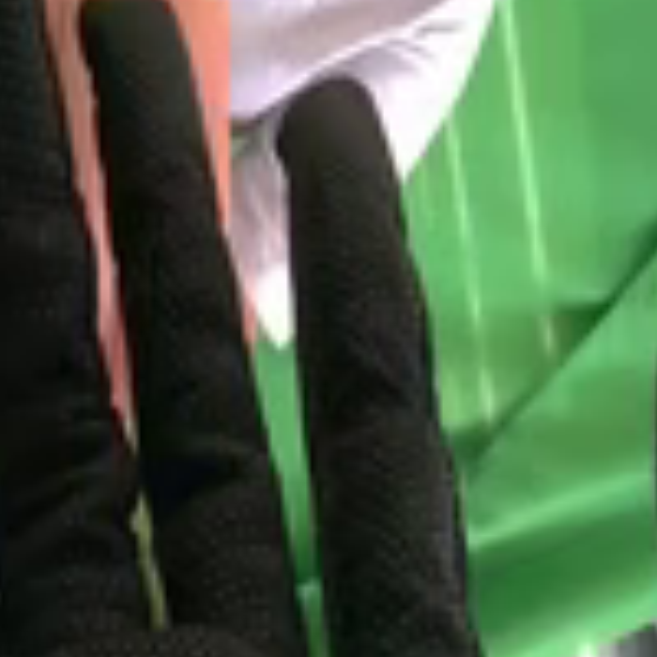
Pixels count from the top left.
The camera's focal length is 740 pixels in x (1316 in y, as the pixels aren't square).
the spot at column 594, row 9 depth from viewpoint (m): 1.368
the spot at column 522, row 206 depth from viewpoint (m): 1.399
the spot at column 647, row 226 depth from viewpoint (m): 1.404
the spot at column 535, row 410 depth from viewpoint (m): 1.429
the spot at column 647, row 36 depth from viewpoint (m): 1.375
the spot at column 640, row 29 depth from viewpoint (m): 1.374
